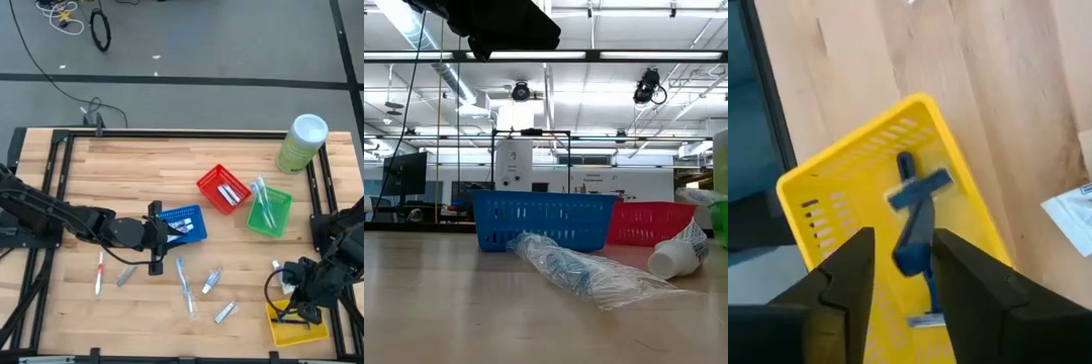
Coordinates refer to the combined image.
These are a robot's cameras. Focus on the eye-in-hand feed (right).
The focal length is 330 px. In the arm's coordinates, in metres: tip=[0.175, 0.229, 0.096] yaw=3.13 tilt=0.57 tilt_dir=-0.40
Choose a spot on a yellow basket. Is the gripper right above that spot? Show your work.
Yellow basket: at (822, 207)
Where the gripper would land: (982, 192)
Gap right in the image ≈ -0.093 m
Gap up in the image ≈ -0.013 m
Image right, in the arm's axes = (cos(yaw), sin(yaw)) = (cos(3.13), sin(3.13)) = (-1.000, 0.012)
Image up, in the arm's axes = (-sin(yaw), cos(yaw)) = (-0.012, -1.000)
Move = gap right × image right + gap up × image up = -0.093 × (-1.000, 0.012) + (-0.013) × (-0.012, -1.000) = (0.093, 0.012) m
New position = tip + move = (0.175, 0.229) + (0.093, 0.012) = (0.268, 0.241) m
Length of the move = √(0.093² + 0.012²) = 0.094 m
Lined up (within 0.02 m)? 0.094 ≥ 0.02, so no
